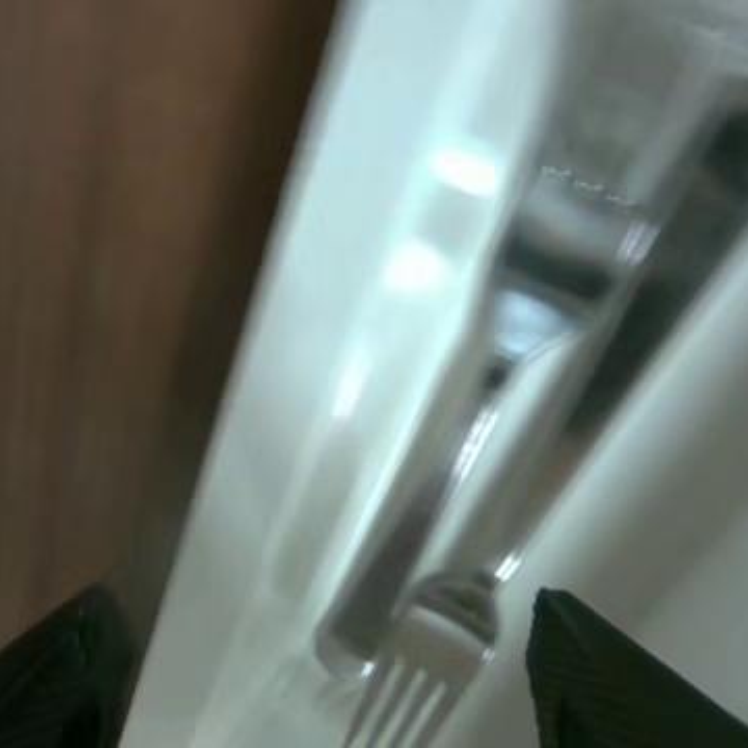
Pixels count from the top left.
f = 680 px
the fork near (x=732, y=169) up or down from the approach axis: up
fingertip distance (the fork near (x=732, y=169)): 0.11m
